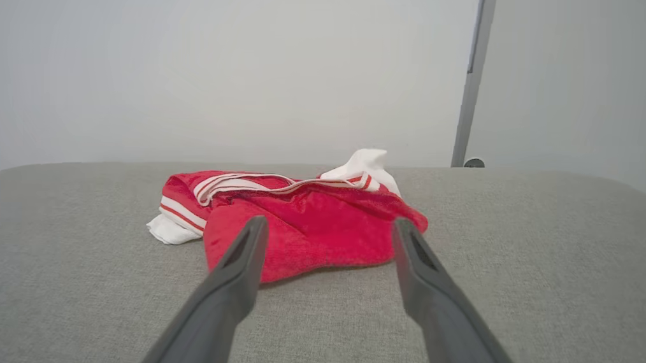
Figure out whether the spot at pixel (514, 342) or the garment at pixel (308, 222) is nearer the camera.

The spot at pixel (514, 342).

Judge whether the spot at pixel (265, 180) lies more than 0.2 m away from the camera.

Yes.

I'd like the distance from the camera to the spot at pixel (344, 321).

About 0.233 m.

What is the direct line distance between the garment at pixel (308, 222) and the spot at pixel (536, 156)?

About 0.624 m.

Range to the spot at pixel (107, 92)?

About 0.684 m.

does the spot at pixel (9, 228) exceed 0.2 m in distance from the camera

Yes.

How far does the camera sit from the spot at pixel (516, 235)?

About 0.306 m.

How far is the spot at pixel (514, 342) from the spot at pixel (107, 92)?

About 0.822 m.

